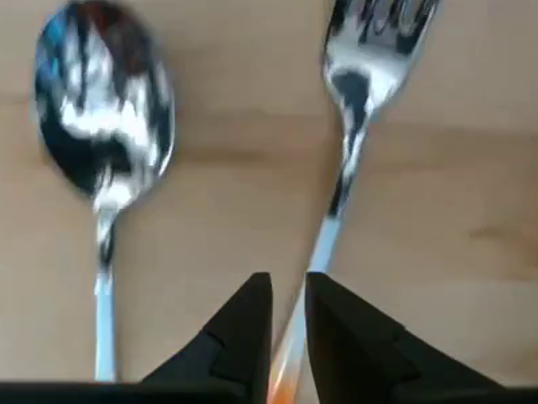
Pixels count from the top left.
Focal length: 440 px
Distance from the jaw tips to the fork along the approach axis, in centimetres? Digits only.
2.4

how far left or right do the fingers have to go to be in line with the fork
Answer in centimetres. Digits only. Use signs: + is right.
+1.7

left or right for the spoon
left

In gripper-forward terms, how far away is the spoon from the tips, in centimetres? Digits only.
0.5

